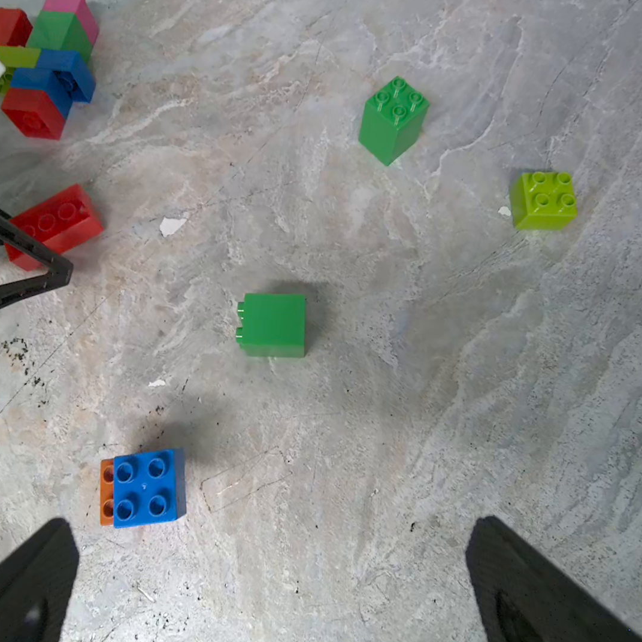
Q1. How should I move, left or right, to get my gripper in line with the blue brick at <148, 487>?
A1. Left

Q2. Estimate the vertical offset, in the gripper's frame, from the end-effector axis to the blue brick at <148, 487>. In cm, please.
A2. 7.8 centimetres down

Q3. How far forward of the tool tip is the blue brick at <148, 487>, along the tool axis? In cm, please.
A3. 8.3 centimetres

